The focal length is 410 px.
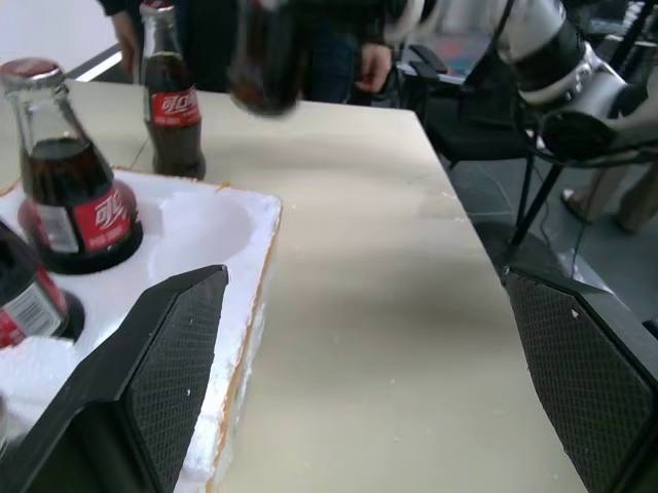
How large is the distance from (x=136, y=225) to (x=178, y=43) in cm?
20.7

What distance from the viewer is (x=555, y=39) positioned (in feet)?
1.01

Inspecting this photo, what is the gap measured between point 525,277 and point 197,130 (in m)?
0.40

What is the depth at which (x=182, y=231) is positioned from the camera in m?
0.27

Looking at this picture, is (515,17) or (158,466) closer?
(158,466)

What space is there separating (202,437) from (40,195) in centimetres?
16.4

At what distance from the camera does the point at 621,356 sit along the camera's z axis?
0.06 meters

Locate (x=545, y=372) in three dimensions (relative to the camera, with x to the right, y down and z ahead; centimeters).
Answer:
(4.5, 2.6, 8.3)

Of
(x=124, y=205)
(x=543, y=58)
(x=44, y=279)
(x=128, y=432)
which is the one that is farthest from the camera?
(x=543, y=58)

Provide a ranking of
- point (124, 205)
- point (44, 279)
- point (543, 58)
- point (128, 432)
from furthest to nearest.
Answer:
point (543, 58)
point (124, 205)
point (44, 279)
point (128, 432)

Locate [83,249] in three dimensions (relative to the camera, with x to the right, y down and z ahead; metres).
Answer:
(-0.147, 0.001, 0.243)

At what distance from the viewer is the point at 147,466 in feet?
0.20

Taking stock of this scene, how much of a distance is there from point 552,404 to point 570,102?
336 mm

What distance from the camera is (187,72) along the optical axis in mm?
395

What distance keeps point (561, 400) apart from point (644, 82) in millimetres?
367

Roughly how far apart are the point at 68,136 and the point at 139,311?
201 mm

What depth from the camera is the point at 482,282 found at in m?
0.40

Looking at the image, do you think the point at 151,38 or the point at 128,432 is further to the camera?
the point at 151,38

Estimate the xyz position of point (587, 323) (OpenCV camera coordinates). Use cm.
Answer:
(4.5, 1.3, 7.0)

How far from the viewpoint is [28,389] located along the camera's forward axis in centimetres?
17.1

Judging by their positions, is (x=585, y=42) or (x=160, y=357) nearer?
(x=160, y=357)

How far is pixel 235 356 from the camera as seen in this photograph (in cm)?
19.5

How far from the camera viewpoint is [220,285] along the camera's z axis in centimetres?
9.6
